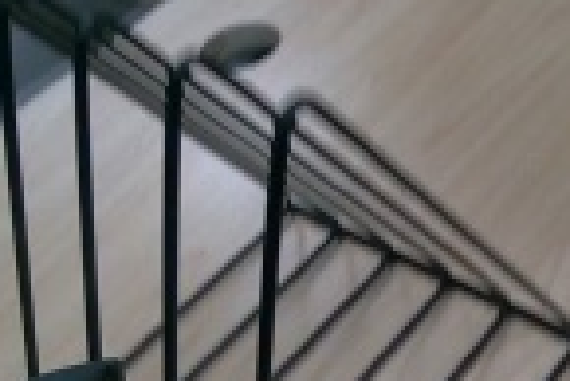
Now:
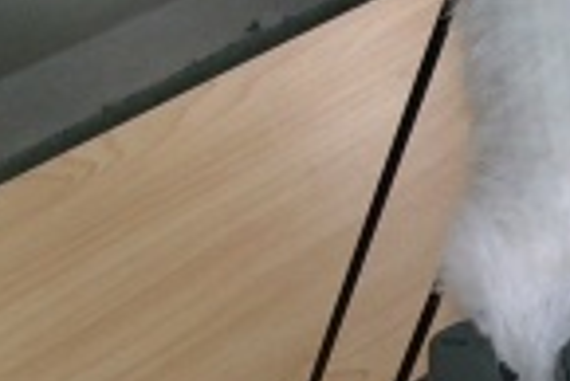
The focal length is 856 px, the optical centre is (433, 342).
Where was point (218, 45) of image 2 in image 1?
hidden
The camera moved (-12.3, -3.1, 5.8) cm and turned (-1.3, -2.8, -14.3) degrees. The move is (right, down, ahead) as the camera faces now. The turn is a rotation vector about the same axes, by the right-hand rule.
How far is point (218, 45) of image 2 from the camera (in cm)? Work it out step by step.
Same point in image 1: hidden, so can't triangulate
Depth by eye ≈ 145.2 cm
